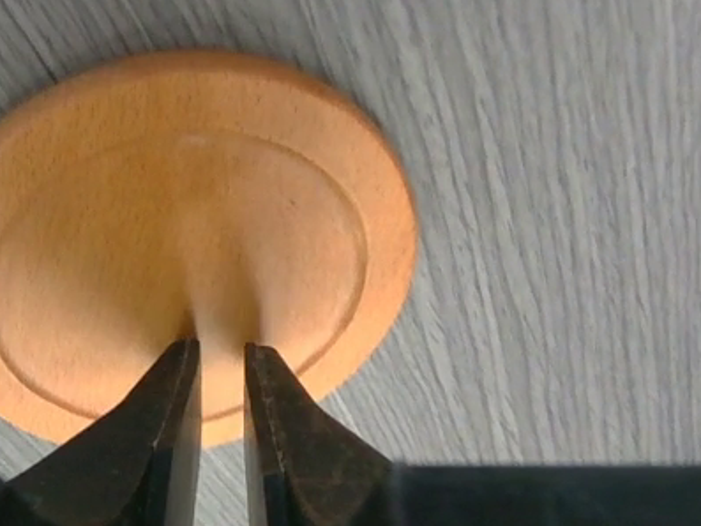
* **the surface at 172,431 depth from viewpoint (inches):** 3.8
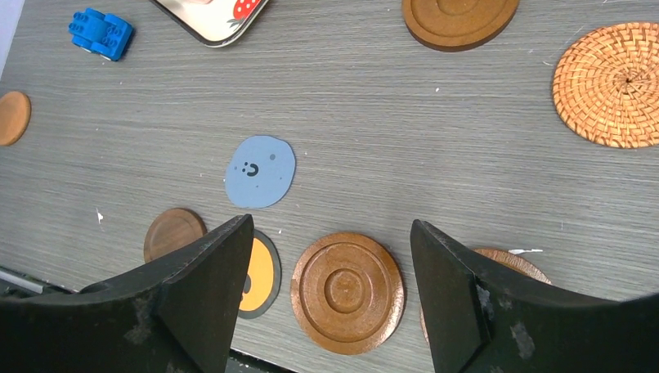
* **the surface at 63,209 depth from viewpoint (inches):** 19.5
